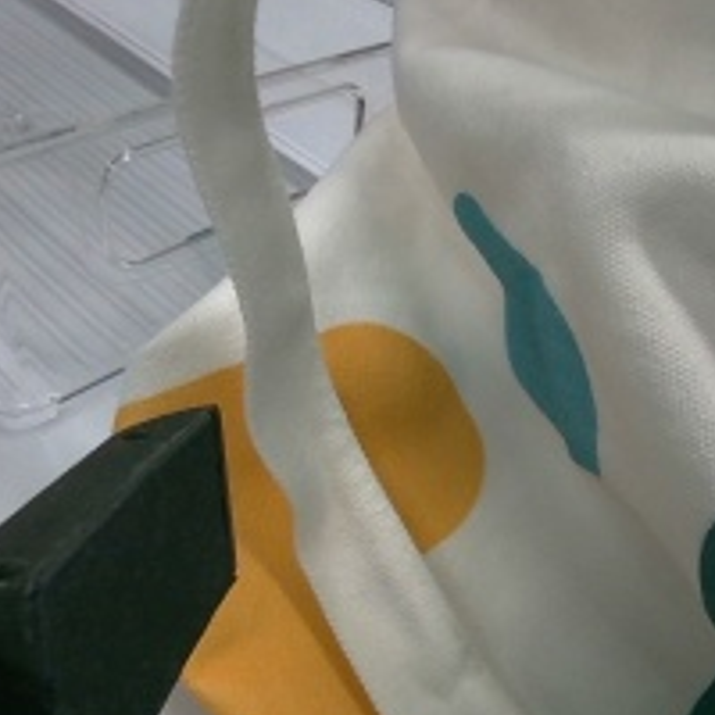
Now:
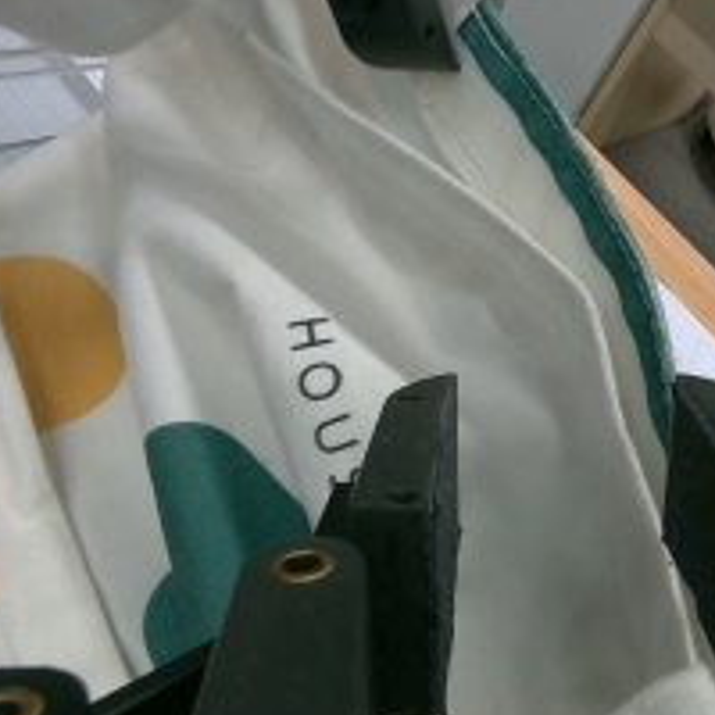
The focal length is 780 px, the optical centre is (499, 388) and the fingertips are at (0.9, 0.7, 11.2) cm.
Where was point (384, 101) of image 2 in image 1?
out of view
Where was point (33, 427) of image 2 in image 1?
[419, 556]
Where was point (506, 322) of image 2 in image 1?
out of view
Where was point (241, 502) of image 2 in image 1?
out of view
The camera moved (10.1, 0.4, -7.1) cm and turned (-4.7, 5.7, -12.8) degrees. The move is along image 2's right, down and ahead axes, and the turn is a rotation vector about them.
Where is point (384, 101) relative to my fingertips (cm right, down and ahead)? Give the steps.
Same point in image 1: out of view, so can't triangulate
Depth ≈ 17.0 cm
Right of the camera = (x - centre x) × depth / focal length = (384 - 499) × 17.0 / 780 = -2.5 cm
Down from the camera = (y - centre y) × depth / focal length = (101 - 388) × 17.0 / 780 = -6.3 cm
Offset = (right, down, depth) - fingertips = (-2.5, -6.3, 17.0) - (0.9, 0.7, 11.2) = (-3.4, -7.0, 5.8) cm
Between the fingers? no
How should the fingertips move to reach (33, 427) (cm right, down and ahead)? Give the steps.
Same point in image 1: (419, 556)
Lens distortion: small
Without the rotation = (419, 556) rotated by (4.7, -5.7, 12.8) degrees = (313, 462)
Disparity in x = 313 - 33 = 280 px
Pixels from centre = 313 - 499 = -186 px
Depth = (focal length × move right - pixels from centre × move ahead) / disparity = (780 × 10.1 - (-186) × (-7.1)) / 280 = (7878 - 1320.6) / 280 = 6557.4 / 280 = 23.4 cm
Right of the camera = (x - centre x) × depth / focal length = (33 - 499) × 23.4 / 780 = -14.0 cm
Down from the camera = (y - centre y) × depth / focal length = (427 - 388) × 23.4 / 780 = 1.2 cm
Offset = (right, down, depth) - fingertips = (-14.0, 1.2, 23.4) - (0.9, 0.7, 11.2) = (-14.9, 0.5, 12.2) cm
Between the fingers? no
